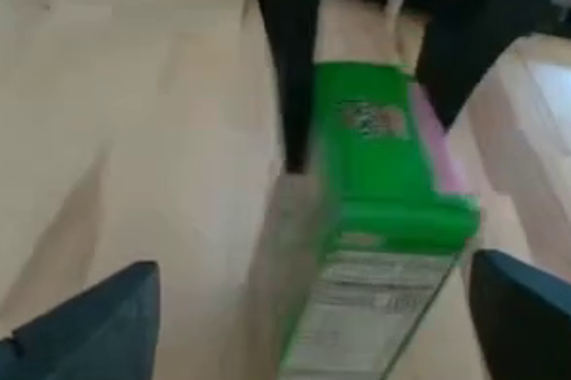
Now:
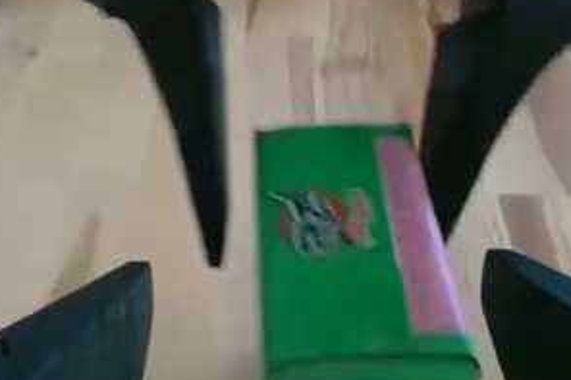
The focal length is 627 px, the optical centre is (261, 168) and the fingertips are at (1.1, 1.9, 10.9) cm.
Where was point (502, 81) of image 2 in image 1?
[477, 51]
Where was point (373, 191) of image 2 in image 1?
[404, 108]
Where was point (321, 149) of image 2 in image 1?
[369, 78]
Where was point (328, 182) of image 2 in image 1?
[376, 99]
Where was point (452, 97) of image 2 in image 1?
[440, 57]
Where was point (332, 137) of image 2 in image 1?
[375, 72]
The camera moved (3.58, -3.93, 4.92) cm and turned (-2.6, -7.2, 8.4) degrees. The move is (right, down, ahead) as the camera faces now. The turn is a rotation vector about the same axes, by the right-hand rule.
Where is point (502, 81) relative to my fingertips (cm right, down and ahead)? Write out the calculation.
Match in image 1: (477, 51)
Lens distortion: small
With the camera's turn undone = (477, 51) rotated by (2.6, 7.2, -8.4) degrees = (549, -24)
Parallax in y = -24 - 81 = -105 px
Pixels from centre = -24 - 168 = -192 px
Depth = (focal length * move down - pixels from centre * move ahead) / parallax = (627 * (-3.93) - (-192) * 4.92) / (-105) = (-2464.11 - (-944.64)) / (-105) = -1519.47 / (-105) = 14.5 cm
Right of the camera = (x - centre x) * depth / focal length = (502 - 261) * 14.5 / 627 = 5.6 cm
Down from the camera = (y - centre y) * depth / focal length = (81 - 168) * 14.5 / 627 = -2.0 cm
From the fingertips = (right, down, depth) - fingertips = (5.6, -2.0, 14.5) - (1.1, 1.9, 10.9) = (4.5, -3.9, 3.6) cm
Between the fingers? no
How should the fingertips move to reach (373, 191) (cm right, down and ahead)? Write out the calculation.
Match in image 1: (404, 108)
Lens distortion: small
With the camera's turn undone = (404, 108) rotated by (2.6, 7.2, -8.4) degrees = (478, 49)
Parallax in y = 49 - 191 = -142 px
Pixels from centre = 49 - 168 = -119 px
Depth = (focal length * move down - pixels from centre * move ahead) / parallax = (627 * (-3.93) - (-119) * 4.92) / (-142) = (-2464.11 - (-585.48)) / (-142) = -1878.63 / (-142) = 13.2 cm
Right of the camera = (x - centre x) * depth / focal length = (373 - 261) * 13.2 / 627 = 2.4 cm
Down from the camera = (y - centre y) * depth / focal length = (191 - 168) * 13.2 / 627 = 0.5 cm
From the fingertips = (right, down, depth) - fingertips = (2.4, 0.5, 13.2) - (1.1, 1.9, 10.9) = (1.3, -1.4, 2.3) cm
Between the fingers? no
